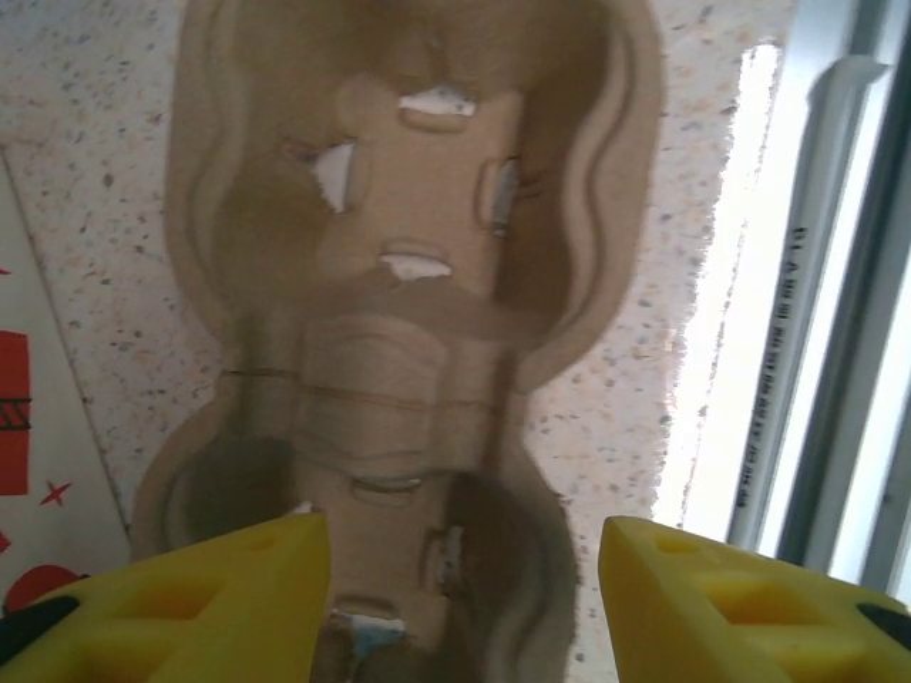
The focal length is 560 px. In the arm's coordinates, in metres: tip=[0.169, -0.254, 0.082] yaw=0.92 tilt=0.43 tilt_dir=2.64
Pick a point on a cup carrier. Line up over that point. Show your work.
Cup carrier: at (413, 285)
Going straight down, the gripper lands at: (474, 481)
Gap right in the image ~ -0.017 m
Gap up in the image ~ 0.046 m
Image right, in the arm's axes = (cos(yaw), sin(yaw)) = (cos(0.92), sin(0.92)) = (0.606, 0.796)
Image up, in the arm's axes = (-sin(yaw), cos(yaw)) = (-0.796, 0.606)
Move = gap right * image right + gap up * image up = -0.017 * (0.606, 0.796) + 0.046 * (-0.796, 0.606) = (-0.047, 0.014) m
Target = tip + move = (0.169, -0.254) + (-0.047, 0.014) = (0.122, -0.240) m
Length of the move = sqrt((-0.047)**2 + 0.014**2) = 0.049 m
Already lined up (within 0.02 m)? 0.049 >= 0.02, so no
